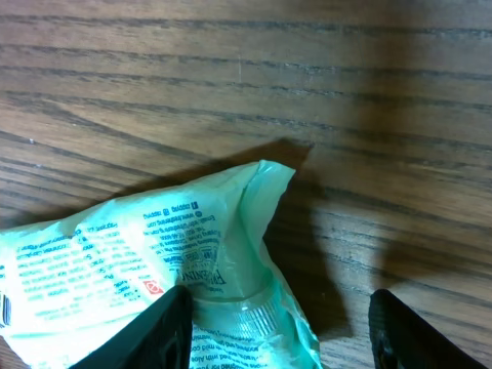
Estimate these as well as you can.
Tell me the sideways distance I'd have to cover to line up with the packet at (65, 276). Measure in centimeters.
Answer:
Left: 7.2 centimetres.
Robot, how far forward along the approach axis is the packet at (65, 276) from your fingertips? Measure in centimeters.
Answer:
Roughly 1.1 centimetres.
